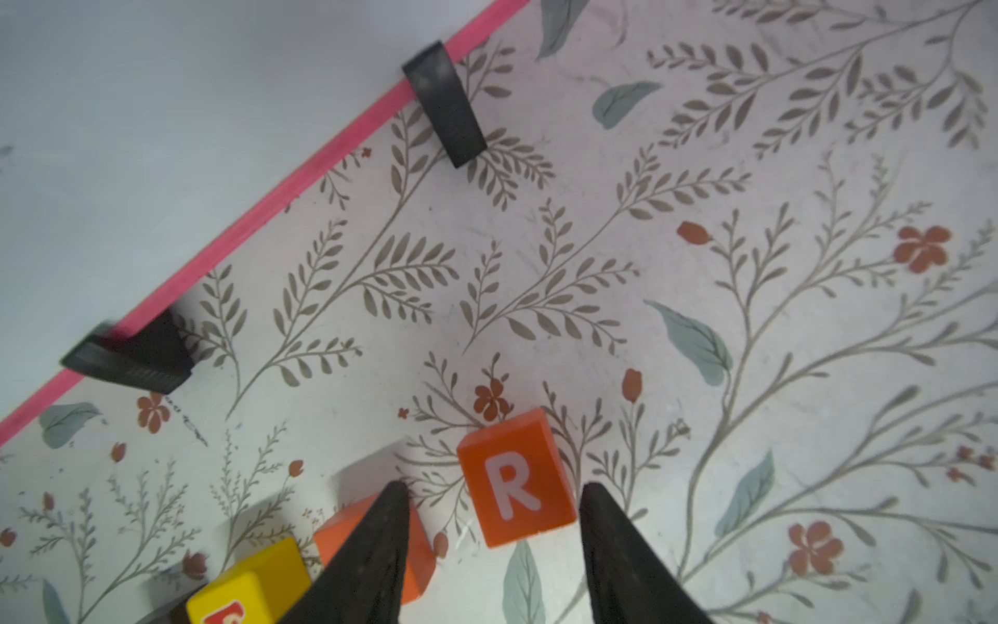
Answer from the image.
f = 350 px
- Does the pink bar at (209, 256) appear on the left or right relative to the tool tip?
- Left.
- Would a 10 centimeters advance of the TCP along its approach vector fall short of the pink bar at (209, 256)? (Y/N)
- N.
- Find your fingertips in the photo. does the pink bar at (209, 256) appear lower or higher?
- Higher.
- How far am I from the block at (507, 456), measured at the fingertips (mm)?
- 15 millimeters.
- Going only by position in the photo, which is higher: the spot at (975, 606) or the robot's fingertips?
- The robot's fingertips.
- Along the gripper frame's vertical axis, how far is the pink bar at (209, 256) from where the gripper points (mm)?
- Up: 50 millimeters.
